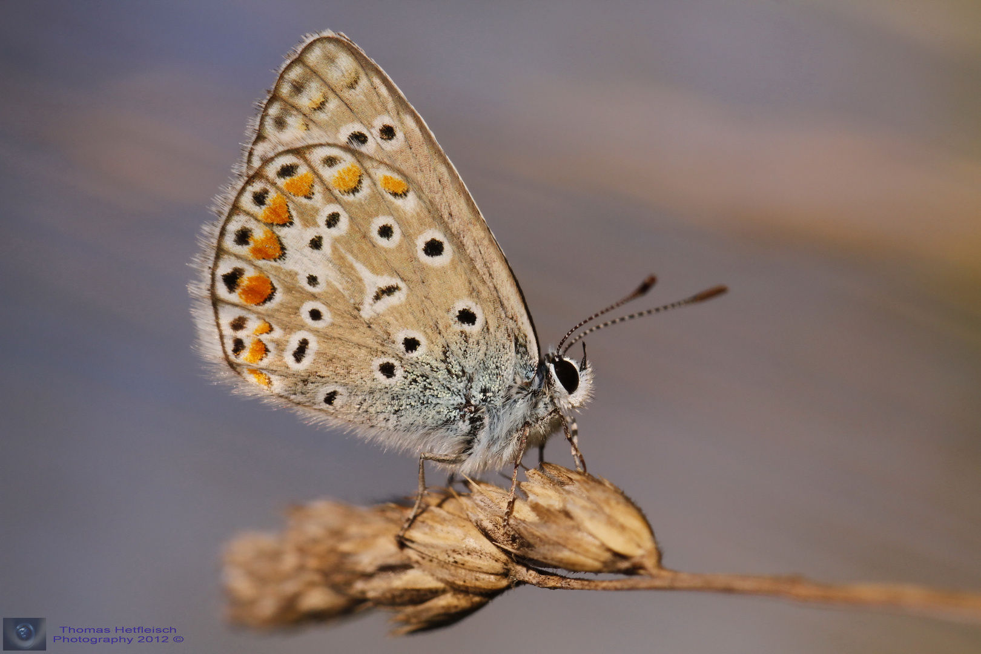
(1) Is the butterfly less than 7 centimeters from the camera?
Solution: Yes.
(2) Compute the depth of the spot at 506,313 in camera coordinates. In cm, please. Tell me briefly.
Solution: The spot at 506,313 is at a depth of 3.2 centimeters.
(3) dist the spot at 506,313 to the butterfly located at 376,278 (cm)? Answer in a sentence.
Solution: The distance from the spot at 506,313 to the butterfly located at 376,278 is 0.5 centimeters.
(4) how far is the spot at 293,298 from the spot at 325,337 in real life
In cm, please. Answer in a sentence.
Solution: Going straight from the spot at 325,337 to the spot at 293,298 covers 0.2 centimeters.
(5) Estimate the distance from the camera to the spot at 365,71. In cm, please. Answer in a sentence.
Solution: The distance from the camera to the spot at 365,71 is 3.2 centimeters.
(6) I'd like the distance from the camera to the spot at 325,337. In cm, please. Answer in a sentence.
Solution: Looking through the camera, the spot at 325,337 is about 3.2 centimeters away.
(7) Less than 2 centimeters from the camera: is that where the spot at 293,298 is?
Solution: No.
